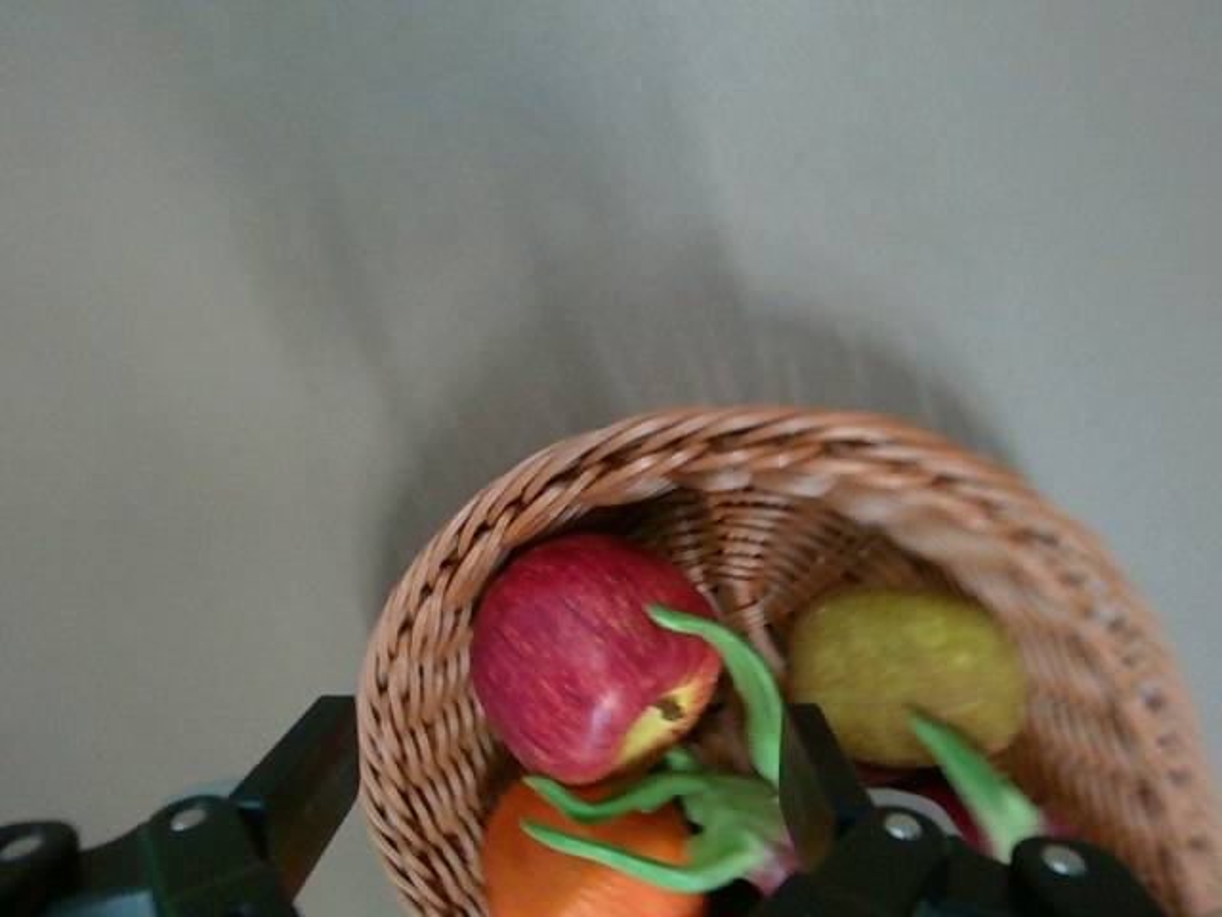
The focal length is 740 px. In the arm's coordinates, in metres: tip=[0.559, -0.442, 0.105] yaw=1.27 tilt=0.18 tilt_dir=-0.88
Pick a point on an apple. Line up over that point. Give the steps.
Apple: at (587, 688)
Going straight down, the gripper lands at: (589, 673)
Offset right in the picture ~ -0.001 m
Offset up in the picture ~ -0.003 m
Picture right, in the arm's axes = (cos(yaw), sin(yaw)) = (cos(1.27), sin(1.27)) = (0.296, 0.955)
Picture up, in the arm's axes = (-sin(yaw), cos(yaw)) = (-0.955, 0.296)
Move = offset right * picture right + offset up * picture up = -0.001 * (0.296, 0.955) + (-0.003) * (-0.955, 0.296) = (0.003, -0.002) m
New position = tip + move = (0.559, -0.442) + (0.003, -0.002) = (0.562, -0.444) m
Distance to move = sqrt(0.003**2 + (-0.002)**2) = 0.004 m
Lined up to begin with (within 0.02 m)? 0.004 < 0.02, so yes
